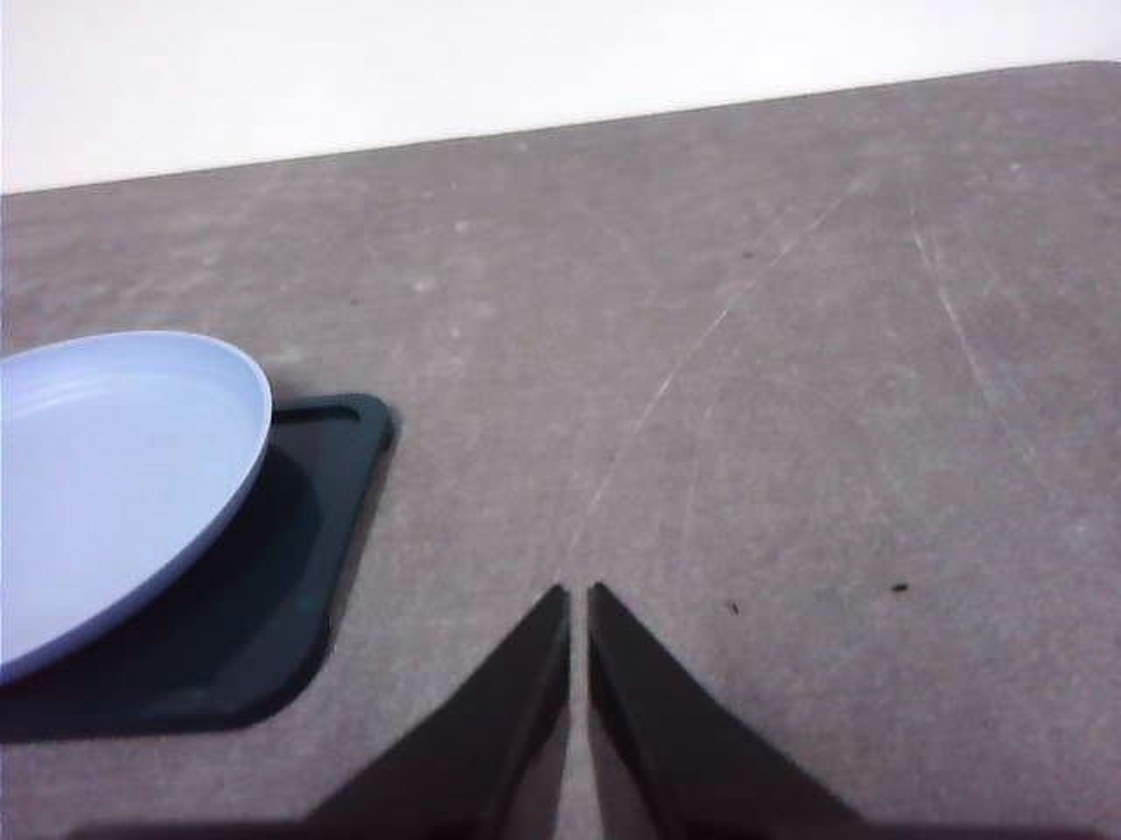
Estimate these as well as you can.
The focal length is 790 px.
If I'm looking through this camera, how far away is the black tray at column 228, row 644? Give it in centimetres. 25.5
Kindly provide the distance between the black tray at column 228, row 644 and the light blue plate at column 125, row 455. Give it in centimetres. 12.8
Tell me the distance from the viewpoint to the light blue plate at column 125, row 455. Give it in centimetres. 33.7
